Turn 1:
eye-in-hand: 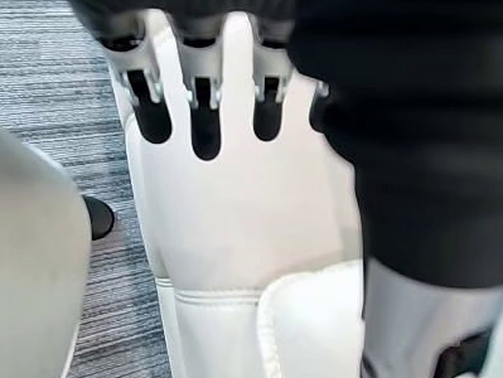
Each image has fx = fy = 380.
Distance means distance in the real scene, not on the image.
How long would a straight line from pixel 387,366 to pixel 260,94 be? 116 mm
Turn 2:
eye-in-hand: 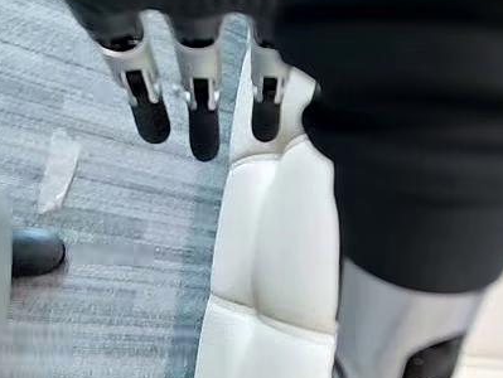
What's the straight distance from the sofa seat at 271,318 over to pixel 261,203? 136 mm
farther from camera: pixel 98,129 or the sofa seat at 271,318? Pixel 98,129
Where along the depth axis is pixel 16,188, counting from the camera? 556 mm
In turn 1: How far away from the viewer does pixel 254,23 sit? 119 mm
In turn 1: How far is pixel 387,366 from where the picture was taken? 68 mm
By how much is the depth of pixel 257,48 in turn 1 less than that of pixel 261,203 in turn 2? 319 mm
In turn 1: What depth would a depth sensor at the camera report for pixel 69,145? 565 mm
